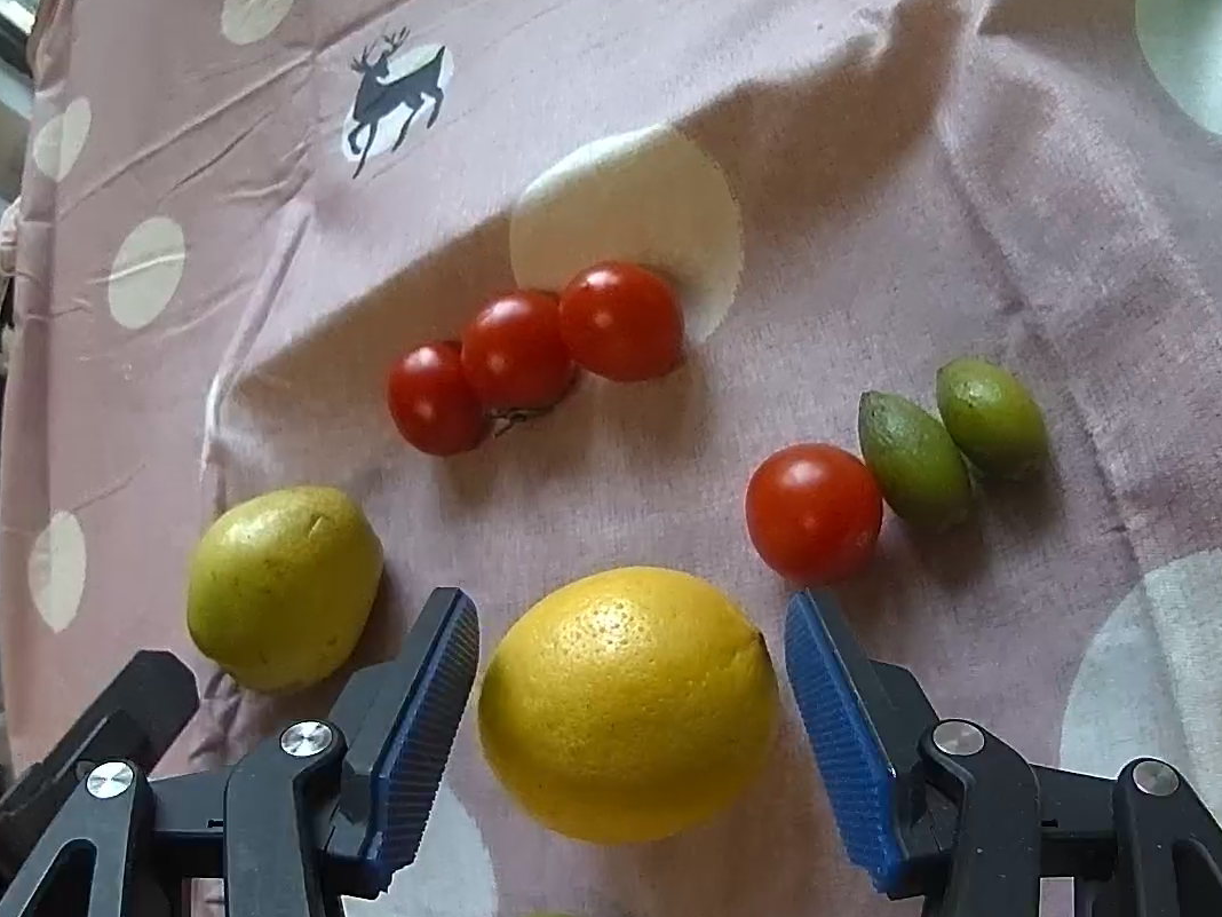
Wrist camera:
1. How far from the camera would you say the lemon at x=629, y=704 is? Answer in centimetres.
9.9 cm
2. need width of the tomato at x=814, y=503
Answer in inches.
1.0 in
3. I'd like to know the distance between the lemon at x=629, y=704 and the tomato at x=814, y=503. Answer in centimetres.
4.9 cm
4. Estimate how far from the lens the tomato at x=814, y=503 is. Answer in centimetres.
12.4 cm
